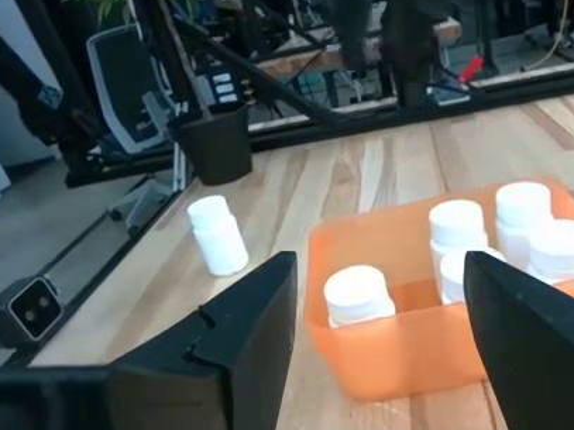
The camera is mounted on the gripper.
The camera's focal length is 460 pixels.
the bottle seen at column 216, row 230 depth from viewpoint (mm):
428
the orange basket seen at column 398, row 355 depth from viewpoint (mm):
255
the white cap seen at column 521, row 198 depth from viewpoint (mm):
277
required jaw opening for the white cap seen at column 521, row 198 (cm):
3.2
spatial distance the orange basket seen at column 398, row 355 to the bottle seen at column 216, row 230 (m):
0.237
